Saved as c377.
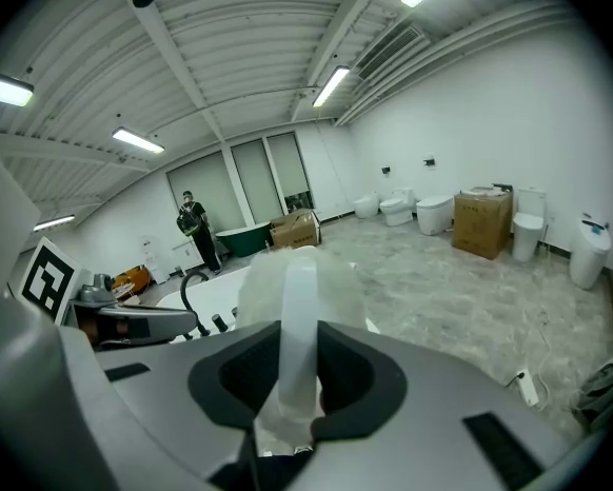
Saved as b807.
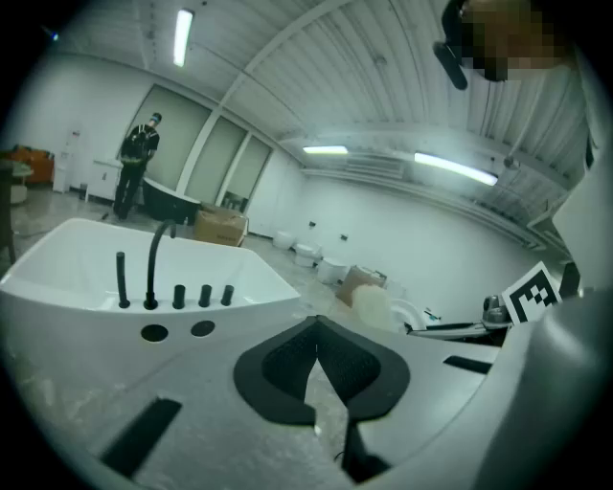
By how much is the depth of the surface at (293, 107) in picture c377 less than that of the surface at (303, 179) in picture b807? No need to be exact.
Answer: 1.9 m.
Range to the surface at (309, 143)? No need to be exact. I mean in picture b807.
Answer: 3.1 m.
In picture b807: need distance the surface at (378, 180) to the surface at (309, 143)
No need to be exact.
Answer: 1.9 m.
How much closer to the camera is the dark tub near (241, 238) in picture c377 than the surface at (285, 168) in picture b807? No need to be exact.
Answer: 1.0 m.
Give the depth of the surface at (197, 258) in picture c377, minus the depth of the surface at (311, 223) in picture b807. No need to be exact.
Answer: -1.2 m.
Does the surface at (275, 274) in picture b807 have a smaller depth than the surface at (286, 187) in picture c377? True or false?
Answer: True.
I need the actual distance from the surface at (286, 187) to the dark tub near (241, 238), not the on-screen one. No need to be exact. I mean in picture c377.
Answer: 1.7 m.
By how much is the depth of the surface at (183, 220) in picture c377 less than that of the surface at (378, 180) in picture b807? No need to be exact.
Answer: 0.4 m.
